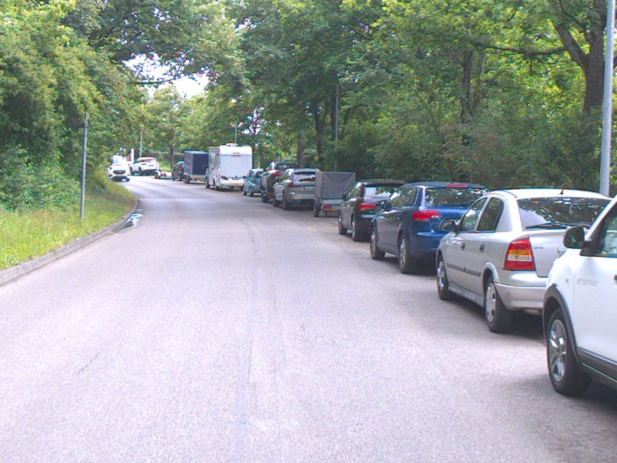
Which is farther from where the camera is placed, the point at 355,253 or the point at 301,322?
the point at 355,253

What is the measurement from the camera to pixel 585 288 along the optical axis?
689 centimetres

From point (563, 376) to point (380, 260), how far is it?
11.1 m

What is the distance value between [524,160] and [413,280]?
6.29 metres

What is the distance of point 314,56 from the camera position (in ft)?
130

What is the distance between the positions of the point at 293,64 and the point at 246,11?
403cm

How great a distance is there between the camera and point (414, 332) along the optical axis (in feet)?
33.0

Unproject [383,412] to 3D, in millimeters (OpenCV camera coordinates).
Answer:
(501, 1155, 6646)

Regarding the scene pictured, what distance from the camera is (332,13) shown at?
35.5 meters

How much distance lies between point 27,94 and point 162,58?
21.2 meters

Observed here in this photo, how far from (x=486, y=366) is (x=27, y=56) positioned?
14428 millimetres

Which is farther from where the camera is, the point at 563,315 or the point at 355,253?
the point at 355,253

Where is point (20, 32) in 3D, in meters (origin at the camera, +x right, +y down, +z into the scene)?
(-6.14, -4.04, 20.74)

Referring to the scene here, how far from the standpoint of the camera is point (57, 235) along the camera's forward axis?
1964cm

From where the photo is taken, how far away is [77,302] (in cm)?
1217

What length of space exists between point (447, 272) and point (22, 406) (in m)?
7.07

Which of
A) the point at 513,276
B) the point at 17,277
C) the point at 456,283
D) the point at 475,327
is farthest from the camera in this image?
the point at 17,277

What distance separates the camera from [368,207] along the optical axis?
23.2 m

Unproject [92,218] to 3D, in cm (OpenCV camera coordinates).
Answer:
(-590, -34, 2673)

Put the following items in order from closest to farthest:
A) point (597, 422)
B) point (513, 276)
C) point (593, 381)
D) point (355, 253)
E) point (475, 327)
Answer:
point (597, 422), point (593, 381), point (513, 276), point (475, 327), point (355, 253)

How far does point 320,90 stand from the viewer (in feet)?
148

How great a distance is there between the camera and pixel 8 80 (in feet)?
64.2

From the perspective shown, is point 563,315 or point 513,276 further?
point 513,276
